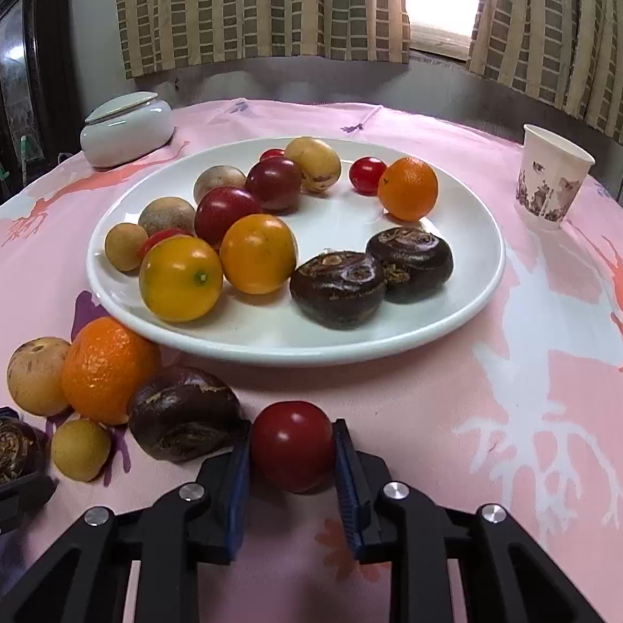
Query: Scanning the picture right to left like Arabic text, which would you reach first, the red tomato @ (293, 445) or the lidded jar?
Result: the red tomato
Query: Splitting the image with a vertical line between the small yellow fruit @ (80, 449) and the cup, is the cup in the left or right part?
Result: right
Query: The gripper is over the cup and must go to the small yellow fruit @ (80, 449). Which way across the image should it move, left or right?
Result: left
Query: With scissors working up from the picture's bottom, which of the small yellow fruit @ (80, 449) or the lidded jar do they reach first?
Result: the small yellow fruit
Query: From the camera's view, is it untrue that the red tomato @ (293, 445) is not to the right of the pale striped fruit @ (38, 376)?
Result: yes
